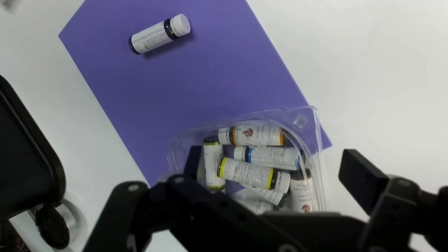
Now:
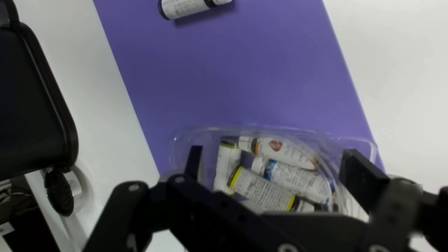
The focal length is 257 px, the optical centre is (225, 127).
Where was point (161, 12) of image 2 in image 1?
[132, 49]
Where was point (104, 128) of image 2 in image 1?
[90, 158]
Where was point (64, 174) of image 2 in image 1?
[55, 208]
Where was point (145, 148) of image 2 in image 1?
[133, 168]
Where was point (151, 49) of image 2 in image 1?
[126, 80]
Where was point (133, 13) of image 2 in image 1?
[105, 51]
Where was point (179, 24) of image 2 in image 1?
[149, 56]
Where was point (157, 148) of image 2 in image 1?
[144, 166]
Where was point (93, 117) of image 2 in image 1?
[77, 148]
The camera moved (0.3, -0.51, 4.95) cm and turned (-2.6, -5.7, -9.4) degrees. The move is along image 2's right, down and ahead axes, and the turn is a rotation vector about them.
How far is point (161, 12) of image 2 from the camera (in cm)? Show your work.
Match in image 1: (132, 49)
Lens distortion: small
With the camera's turn undone = (132, 49) rotated by (2.6, 5.7, 9.4) degrees = (173, 26)
Shift in y = 26 − 12 = 14 px
Pixels from centre = 26 − 127 = -101 px
Depth = (focal length × move down − pixels from centre × move ahead) / shift = (257 × (-0.51) − (-101) × 4.95) / 14 = (-131.07 − (-499.95)) / 14 = 368.88 / 14 = 26.3 cm
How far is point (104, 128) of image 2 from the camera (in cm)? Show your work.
Match in image 1: (90, 158)
Lens distortion: small
With the camera's turn undone = (90, 158) rotated by (2.6, 5.7, 9.4) degrees = (119, 126)
Shift in x = 119 − 104 = 15 px
Pixels from centre = 119 − 225 = -106 px
Depth = (focal length × move right − pixels from centre × move ahead) / shift = (257 × 0.3 − (-106) × 4.95) / 15 = (77.1 − (-524.7)) / 15 = 601.8 / 15 = 40.1 cm
